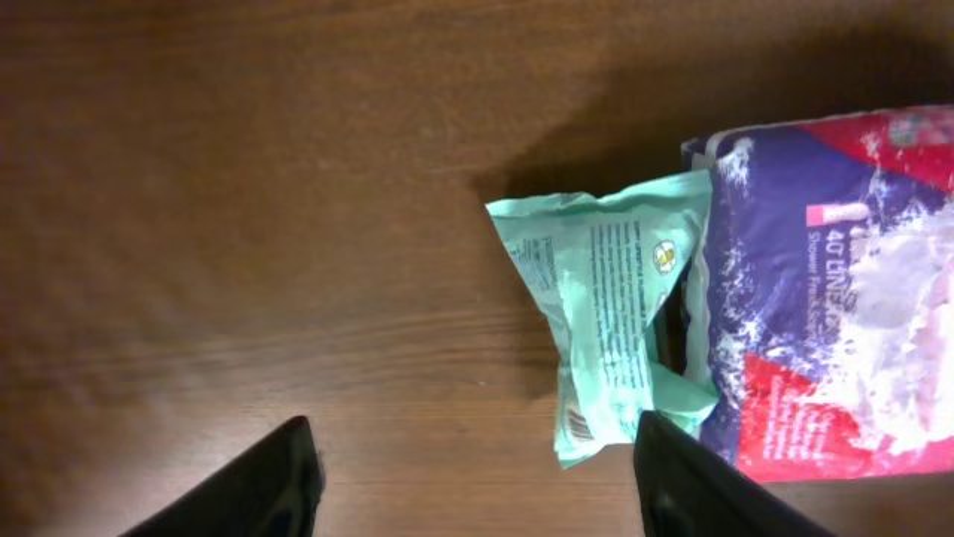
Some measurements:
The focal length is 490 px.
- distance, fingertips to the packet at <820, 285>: 127 millimetres.
